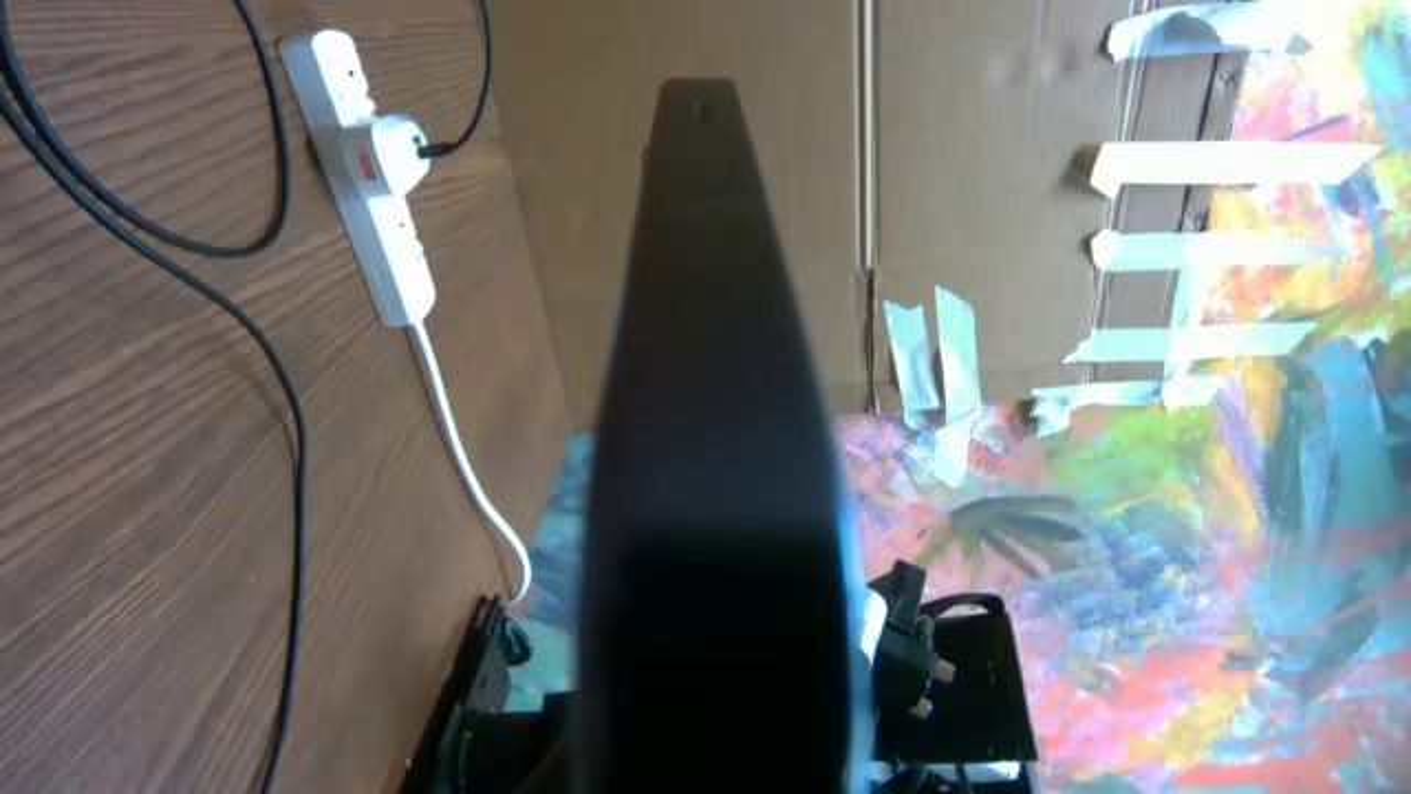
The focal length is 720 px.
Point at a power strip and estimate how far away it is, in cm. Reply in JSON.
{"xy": [364, 142], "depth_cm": 47.2}
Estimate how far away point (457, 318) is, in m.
0.695
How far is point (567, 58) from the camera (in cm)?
83.4
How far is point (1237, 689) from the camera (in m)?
1.321
